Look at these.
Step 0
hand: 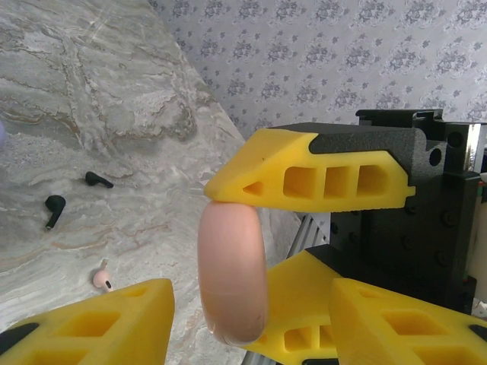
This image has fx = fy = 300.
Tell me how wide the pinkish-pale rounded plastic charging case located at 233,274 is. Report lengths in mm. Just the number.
20
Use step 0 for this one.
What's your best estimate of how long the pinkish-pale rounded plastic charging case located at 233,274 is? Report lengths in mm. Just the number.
43
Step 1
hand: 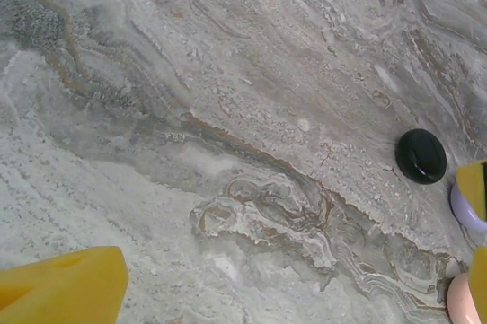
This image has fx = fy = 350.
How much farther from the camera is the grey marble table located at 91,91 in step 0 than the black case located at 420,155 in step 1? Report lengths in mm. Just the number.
107
